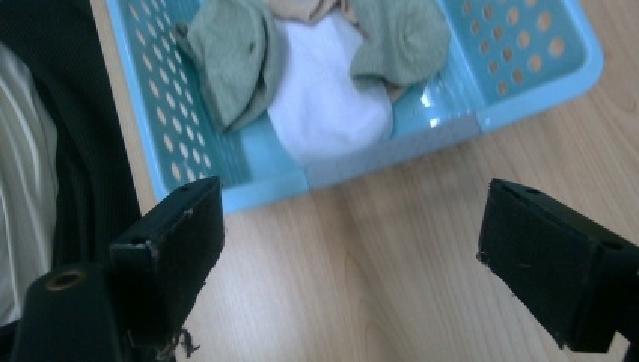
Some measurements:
### Which is farther from the spot the photo was taken from, pixel (79, 53) or pixel (401, 159)?
Pixel (79, 53)

### Checking: how far is pixel (341, 68) from my camera right now? Give it in millimetres.
214 millimetres

### How much distance separates the camera from pixel (415, 323)? Give it in millimetres.
211 millimetres

